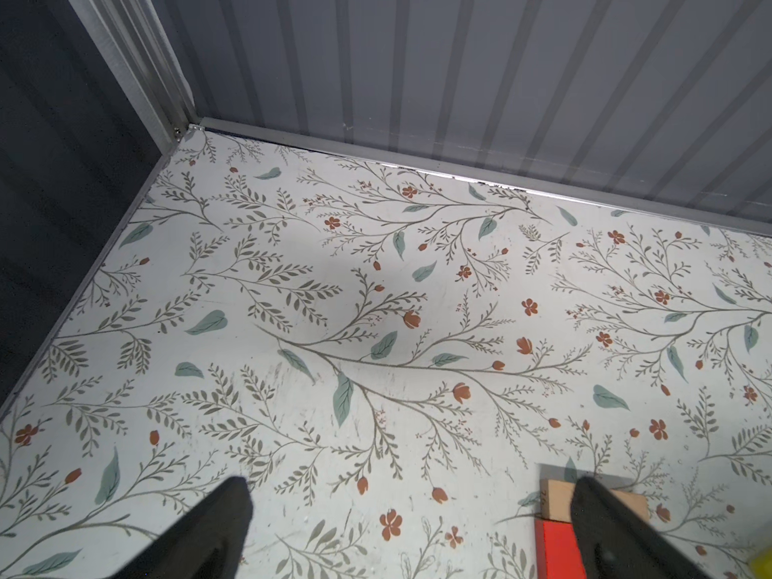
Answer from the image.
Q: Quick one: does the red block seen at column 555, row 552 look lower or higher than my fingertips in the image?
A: lower
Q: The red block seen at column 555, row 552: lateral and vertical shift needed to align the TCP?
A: right by 9.9 cm, down by 15.8 cm
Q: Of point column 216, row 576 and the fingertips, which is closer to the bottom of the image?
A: point column 216, row 576
